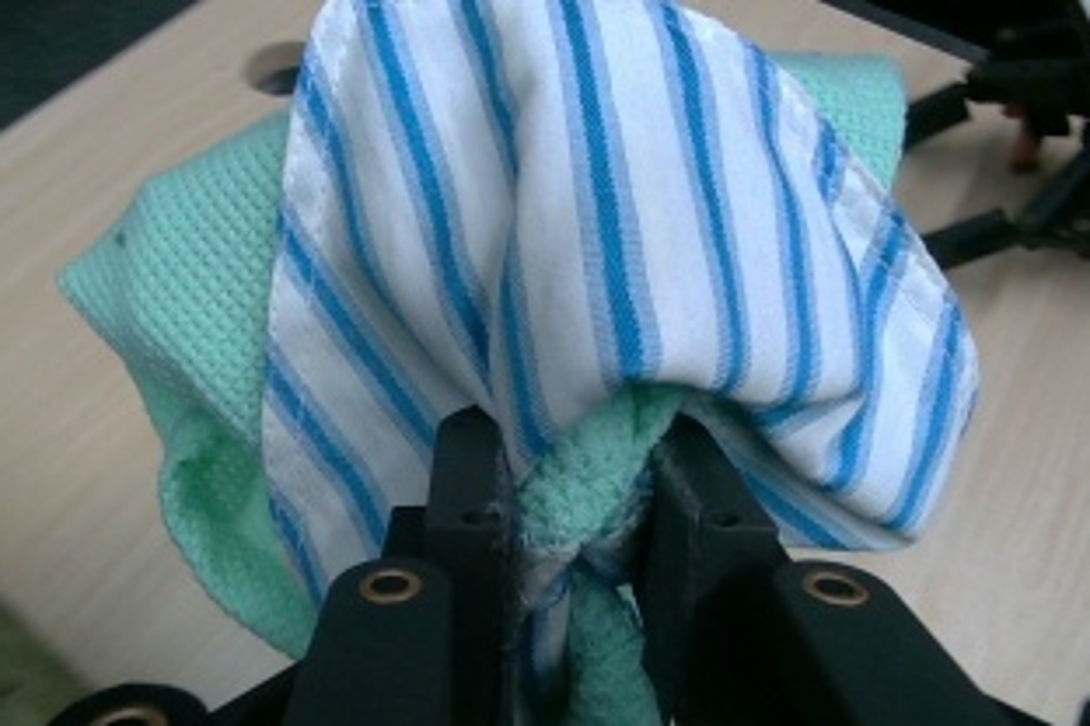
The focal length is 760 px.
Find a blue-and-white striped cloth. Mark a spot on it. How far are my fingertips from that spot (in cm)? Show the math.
Where the fingertips would meet: at (564, 469), depth ≈ 11.4 cm
Blue-and-white striped cloth: at (588, 218), depth ≈ 8.0 cm
Ahead = object depth - fingertip depth = 8.0 - 11.4 = -3.4 cm
Right of the fingertips ≈ 0.0 cm
Down from the fingertips ≈ -2.9 cm
Total distance = √(ahead² + right² + down²) = √((-3.4)² + 0.0² + (-2.9)²) = 4.5 cm
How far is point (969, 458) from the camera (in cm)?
32.5
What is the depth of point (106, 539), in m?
0.296
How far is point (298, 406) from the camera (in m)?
0.101
